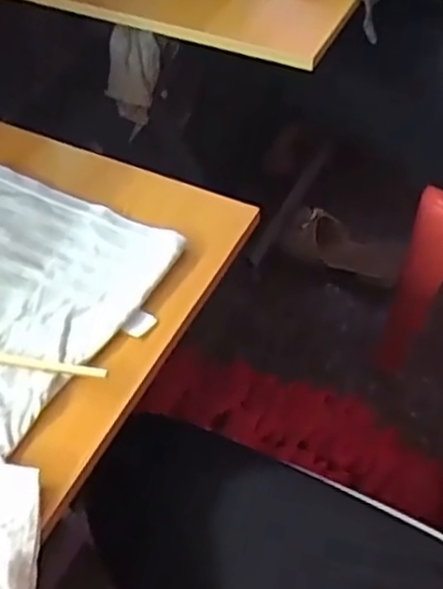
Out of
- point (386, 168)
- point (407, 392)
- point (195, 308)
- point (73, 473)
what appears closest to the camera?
point (73, 473)

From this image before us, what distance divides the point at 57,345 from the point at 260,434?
0.43 m

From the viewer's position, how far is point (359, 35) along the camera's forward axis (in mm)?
750

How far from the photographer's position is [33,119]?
111.1cm

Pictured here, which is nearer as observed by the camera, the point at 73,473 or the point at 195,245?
the point at 73,473

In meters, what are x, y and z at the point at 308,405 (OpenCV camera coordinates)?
(0.109, 0.139, 0.909)

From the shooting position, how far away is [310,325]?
108.5cm

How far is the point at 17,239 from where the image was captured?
564mm

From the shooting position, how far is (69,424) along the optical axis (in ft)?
1.49

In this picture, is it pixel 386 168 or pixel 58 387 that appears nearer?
pixel 58 387

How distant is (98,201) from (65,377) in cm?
17.5

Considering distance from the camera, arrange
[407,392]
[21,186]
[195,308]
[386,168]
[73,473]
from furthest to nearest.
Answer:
[407,392]
[386,168]
[21,186]
[195,308]
[73,473]

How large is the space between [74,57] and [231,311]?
1.392 ft

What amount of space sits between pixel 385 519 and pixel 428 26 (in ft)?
1.65

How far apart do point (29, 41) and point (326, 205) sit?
517mm

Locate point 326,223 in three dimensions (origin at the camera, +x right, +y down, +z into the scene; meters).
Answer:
(0.173, -0.118, 1.189)

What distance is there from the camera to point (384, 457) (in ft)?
2.89

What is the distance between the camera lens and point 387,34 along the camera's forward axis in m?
0.76

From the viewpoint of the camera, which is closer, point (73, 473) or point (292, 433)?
point (73, 473)

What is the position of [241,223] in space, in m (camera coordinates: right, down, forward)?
(0.016, -0.057, 0.571)

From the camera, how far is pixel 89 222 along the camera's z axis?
56.6cm

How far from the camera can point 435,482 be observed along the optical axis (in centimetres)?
86.7

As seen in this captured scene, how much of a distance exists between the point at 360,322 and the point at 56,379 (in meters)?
0.71
